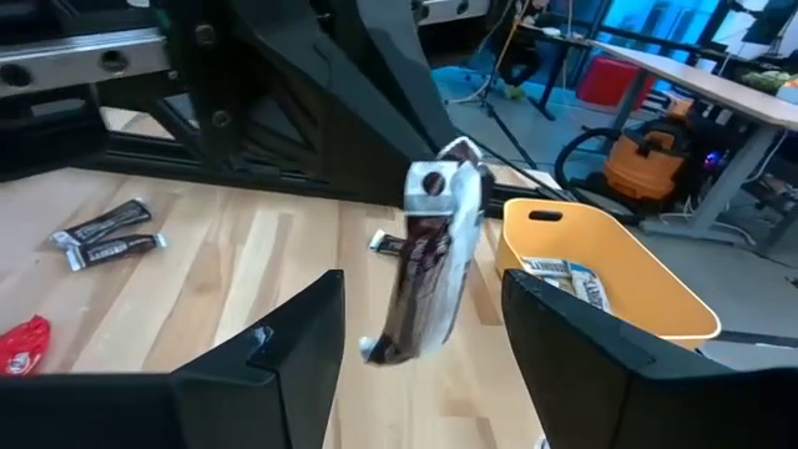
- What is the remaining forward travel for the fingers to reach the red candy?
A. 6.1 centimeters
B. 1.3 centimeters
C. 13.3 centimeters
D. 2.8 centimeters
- C
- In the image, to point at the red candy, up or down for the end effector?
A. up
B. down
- B
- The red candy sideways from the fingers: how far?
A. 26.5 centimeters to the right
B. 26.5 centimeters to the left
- B
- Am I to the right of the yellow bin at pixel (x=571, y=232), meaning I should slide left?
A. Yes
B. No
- B
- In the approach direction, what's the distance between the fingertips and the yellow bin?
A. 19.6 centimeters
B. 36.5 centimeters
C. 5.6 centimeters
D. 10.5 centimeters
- B
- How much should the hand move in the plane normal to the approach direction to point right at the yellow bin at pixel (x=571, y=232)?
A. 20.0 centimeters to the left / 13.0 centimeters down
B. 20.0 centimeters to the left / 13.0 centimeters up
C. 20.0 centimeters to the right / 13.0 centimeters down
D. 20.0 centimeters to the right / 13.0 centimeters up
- C
